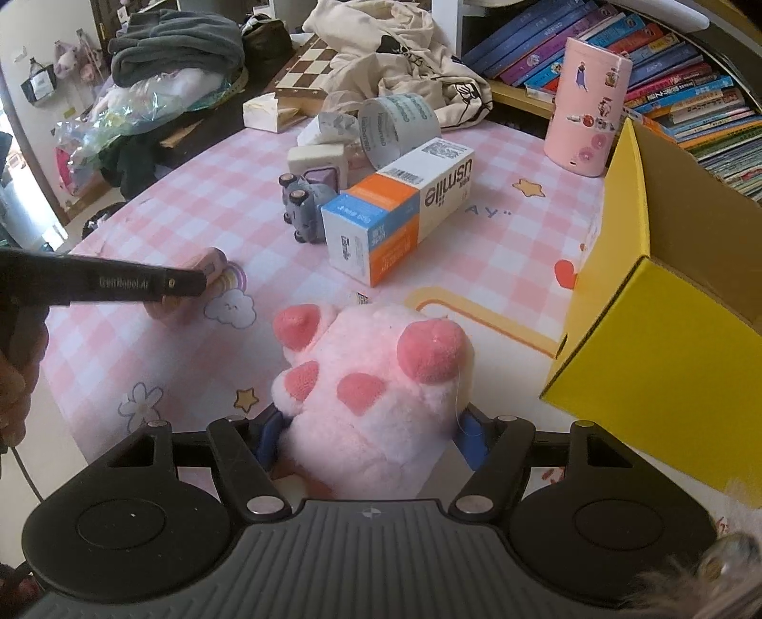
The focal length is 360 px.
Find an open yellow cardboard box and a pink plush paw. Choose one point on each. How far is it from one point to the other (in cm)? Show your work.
Open yellow cardboard box: at (667, 304), depth ≈ 10.2 cm
Pink plush paw: at (375, 381), depth ≈ 10.5 cm
Gap in the image plane ≈ 11.6 cm
Depth gap = 10.5 - 10.2 = 0.3 cm
Straight-line distance = √(gap in the image plane² + depth gap²) = √(11.6² + 0.3²) = 11.6 cm
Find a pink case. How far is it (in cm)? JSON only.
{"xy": [214, 266], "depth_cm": 25.0}
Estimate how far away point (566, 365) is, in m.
0.163
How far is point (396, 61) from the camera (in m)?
0.367
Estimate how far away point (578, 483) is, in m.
0.057
